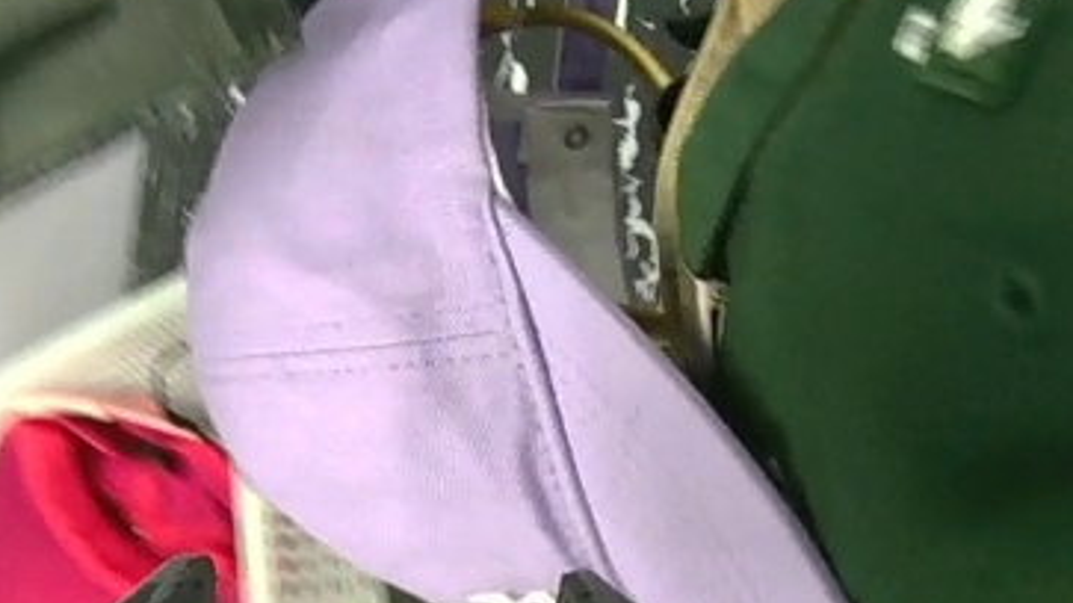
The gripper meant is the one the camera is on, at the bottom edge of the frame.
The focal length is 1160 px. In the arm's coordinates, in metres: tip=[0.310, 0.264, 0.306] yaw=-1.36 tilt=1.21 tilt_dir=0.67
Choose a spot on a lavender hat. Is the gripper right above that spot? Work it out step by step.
Lavender hat: pixel (424, 385)
Going straight down, the gripper lands at: (716, 588)
Error right in the picture ≈ -0.052 m
Error up in the picture ≈ 0.041 m
Picture right, in the arm's axes = (cos(yaw), sin(yaw)) = (cos(-1.36), sin(-1.36)) = (0.209, -0.978)
Picture up, in the arm's axes = (-sin(yaw), cos(yaw)) = (0.978, 0.209)
Move = error right × picture right + error up × picture up = -0.052 × (0.209, -0.978) + 0.041 × (0.978, 0.209) = (0.029, 0.059) m
Target = tip + move = (0.310, 0.264) + (0.029, 0.059) = (0.339, 0.323) m
Distance to move = √(0.029² + 0.059²) = 0.066 m
Lined up (within 0.02 m)? 0.066 ≥ 0.02, so no
